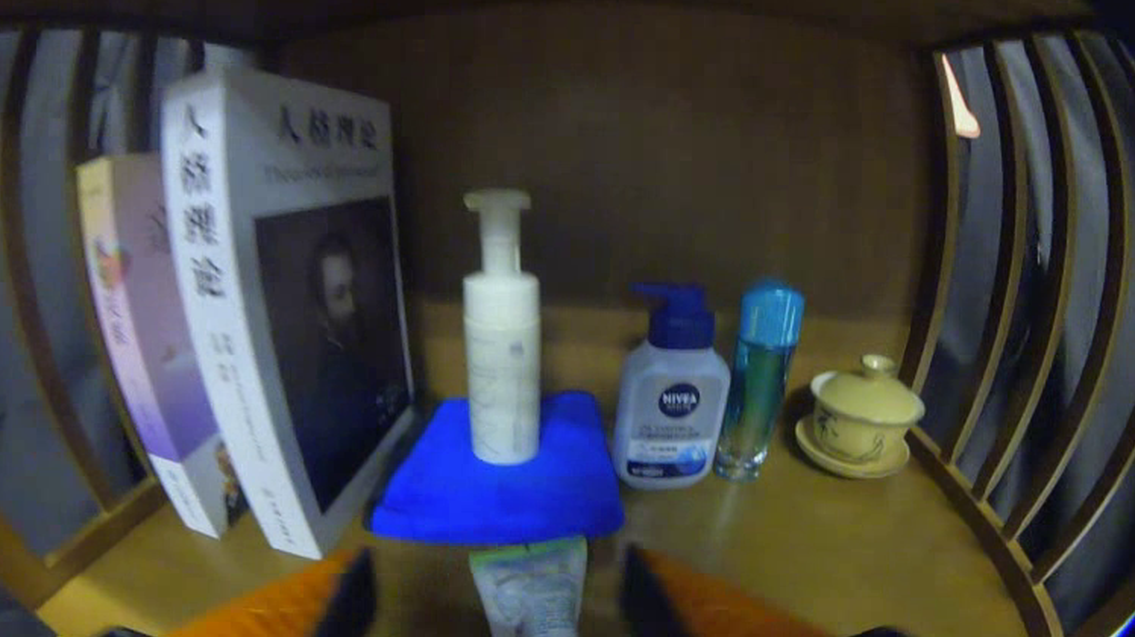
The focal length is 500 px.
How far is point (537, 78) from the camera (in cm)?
28.8
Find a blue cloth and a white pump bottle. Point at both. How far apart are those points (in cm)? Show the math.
Blue cloth: at (460, 499), depth: about 25.1 cm
White pump bottle: at (501, 291), depth: about 25.7 cm
Gap in the image plane: about 12.7 cm
Depth gap = 25.7 - 25.1 = 0.6 cm
Straight-line distance = sqrt(gap in the image plane^2 + depth gap^2) = sqrt(12.7^2 + 0.6^2) = 12.7 cm
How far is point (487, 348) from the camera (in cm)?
26.7
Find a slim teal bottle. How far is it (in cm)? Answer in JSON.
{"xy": [771, 307], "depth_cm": 23.4}
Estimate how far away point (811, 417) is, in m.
0.312
